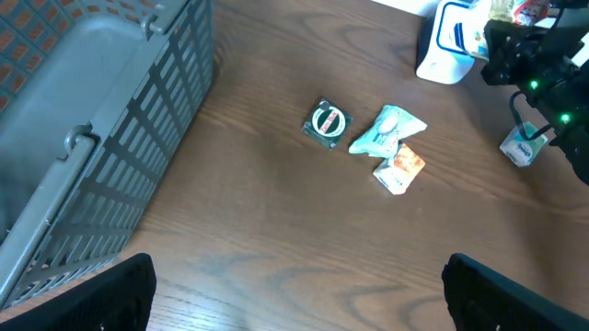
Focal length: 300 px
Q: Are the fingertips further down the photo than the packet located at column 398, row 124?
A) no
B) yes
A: B) yes
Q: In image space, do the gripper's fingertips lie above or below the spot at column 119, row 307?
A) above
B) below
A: A) above
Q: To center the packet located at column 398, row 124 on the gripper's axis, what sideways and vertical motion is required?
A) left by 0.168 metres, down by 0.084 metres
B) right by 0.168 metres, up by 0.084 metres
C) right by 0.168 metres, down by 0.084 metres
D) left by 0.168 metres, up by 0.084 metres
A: C) right by 0.168 metres, down by 0.084 metres
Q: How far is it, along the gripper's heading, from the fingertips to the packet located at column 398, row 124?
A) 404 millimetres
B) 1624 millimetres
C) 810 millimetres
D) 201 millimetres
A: A) 404 millimetres
